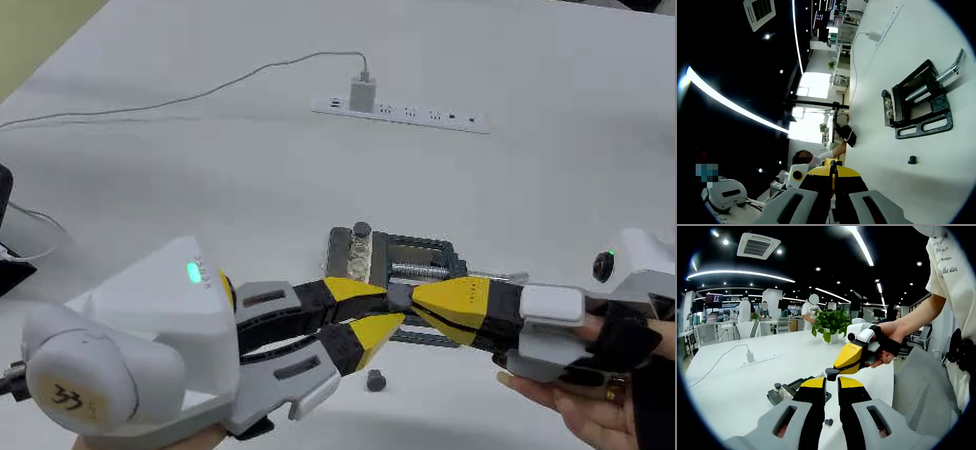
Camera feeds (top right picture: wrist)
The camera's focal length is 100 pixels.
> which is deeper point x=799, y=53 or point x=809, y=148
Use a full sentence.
Of point x=799, y=53 and point x=809, y=148, the one farther from the camera is point x=809, y=148.
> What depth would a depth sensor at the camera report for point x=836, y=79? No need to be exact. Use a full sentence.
The estimated depth of point x=836, y=79 from the camera is 4.2 metres.
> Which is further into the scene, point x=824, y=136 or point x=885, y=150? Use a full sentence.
Comparing point x=885, y=150 and point x=824, y=136, the more distant object is point x=824, y=136.
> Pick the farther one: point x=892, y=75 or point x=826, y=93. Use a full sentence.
Of point x=892, y=75 and point x=826, y=93, the more distant from the viewpoint is point x=826, y=93.
